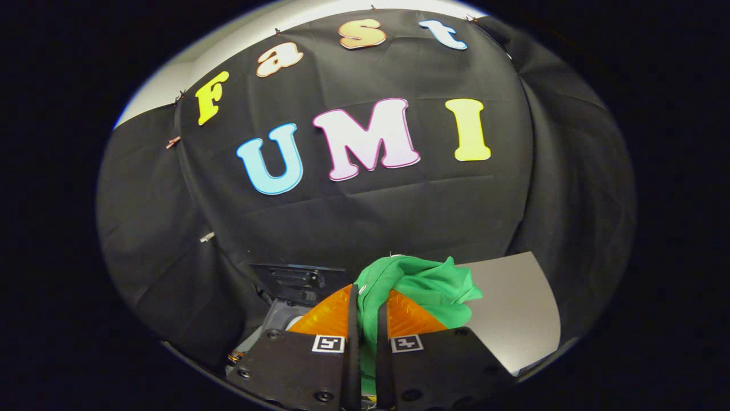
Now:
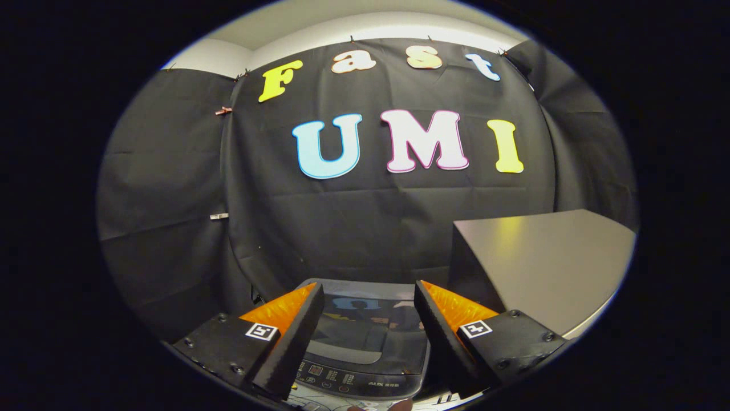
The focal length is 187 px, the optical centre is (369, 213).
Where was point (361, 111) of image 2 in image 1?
[294, 119]
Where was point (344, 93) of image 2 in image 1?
[274, 100]
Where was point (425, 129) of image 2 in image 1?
[365, 127]
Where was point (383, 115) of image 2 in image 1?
[316, 120]
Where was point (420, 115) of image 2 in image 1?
[358, 111]
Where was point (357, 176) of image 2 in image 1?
[307, 186]
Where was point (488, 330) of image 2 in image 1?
on the gripper
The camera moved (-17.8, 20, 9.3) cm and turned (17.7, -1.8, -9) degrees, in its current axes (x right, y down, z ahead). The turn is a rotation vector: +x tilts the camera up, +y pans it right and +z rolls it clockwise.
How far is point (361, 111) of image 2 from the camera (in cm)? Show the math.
Match in image 1: (294, 119)
Lens distortion: too large to triangulate
Depth by eye ≈ 64.6 cm
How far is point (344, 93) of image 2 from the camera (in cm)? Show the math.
Match in image 1: (274, 100)
Lens distortion: too large to triangulate
Depth by eye ≈ 64.5 cm
